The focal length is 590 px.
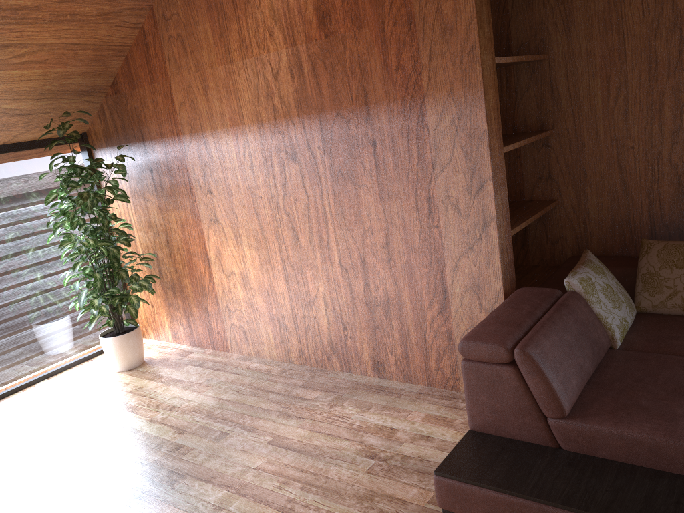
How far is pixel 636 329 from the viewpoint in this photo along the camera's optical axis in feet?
8.43

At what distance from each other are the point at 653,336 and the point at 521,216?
822 millimetres

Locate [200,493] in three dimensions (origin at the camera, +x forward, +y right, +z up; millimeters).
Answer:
(2442, -625, -965)

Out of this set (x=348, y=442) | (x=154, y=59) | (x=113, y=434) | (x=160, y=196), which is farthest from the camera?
(x=160, y=196)

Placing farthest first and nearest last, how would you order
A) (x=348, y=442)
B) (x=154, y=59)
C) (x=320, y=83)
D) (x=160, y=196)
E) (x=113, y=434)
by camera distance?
(x=160, y=196) > (x=154, y=59) > (x=113, y=434) > (x=320, y=83) > (x=348, y=442)

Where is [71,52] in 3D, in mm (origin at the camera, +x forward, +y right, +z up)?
(3373, -1594, 1182)

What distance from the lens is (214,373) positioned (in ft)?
12.0

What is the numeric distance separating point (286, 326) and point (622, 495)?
84.9 inches

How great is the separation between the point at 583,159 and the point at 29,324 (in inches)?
141

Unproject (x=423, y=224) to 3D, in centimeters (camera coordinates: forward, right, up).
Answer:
(278, 33, 17)

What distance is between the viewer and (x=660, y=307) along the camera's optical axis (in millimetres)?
2665

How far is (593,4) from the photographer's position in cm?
285

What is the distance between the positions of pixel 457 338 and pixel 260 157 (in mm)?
1440

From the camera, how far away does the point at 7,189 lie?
3798 mm

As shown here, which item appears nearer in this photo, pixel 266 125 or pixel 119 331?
pixel 266 125

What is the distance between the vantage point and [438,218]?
2718 mm

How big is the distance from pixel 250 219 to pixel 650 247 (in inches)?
83.1

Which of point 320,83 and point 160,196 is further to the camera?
point 160,196

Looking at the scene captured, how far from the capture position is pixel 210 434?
2911 mm

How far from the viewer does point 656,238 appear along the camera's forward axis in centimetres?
299

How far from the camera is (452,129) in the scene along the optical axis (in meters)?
2.55

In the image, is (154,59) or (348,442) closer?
(348,442)

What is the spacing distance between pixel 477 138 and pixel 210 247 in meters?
1.94
